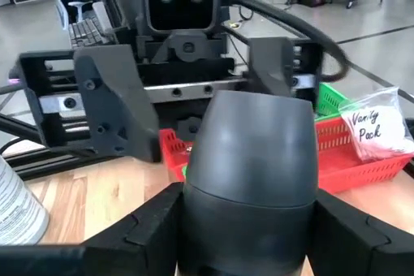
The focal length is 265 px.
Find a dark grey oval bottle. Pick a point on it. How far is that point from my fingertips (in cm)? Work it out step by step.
Where the fingertips would meet: at (241, 192), depth ≈ 10.9 cm
Dark grey oval bottle: at (249, 182), depth ≈ 7.1 cm
Forward = object depth - fingertip depth = 7.1 - 10.9 = -3.8 cm
Right of the fingertips ≈ -0.1 cm
Down from the fingertips ≈ -0.9 cm
Straight-line distance = sqrt(forward^2 + right^2 + down^2) = sqrt((-3.8)^2 + (-0.1)^2 + (-0.9)^2) = 3.9 cm
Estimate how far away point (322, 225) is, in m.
0.082
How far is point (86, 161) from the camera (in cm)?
51.2
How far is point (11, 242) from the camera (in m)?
0.355
